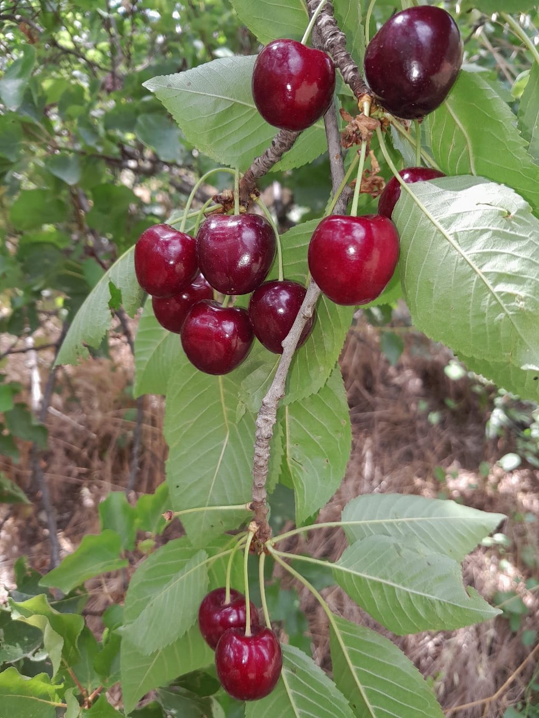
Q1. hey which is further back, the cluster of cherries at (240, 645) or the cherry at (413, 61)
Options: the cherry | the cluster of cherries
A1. the cluster of cherries

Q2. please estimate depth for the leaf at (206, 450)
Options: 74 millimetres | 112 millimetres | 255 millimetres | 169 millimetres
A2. 255 millimetres

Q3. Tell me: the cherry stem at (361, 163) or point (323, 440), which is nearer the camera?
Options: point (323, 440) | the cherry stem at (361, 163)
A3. the cherry stem at (361, 163)

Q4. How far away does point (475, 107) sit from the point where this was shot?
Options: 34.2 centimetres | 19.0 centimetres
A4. 19.0 centimetres

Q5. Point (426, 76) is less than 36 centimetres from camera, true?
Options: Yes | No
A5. Yes

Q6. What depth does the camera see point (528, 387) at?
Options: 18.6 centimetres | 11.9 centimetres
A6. 18.6 centimetres

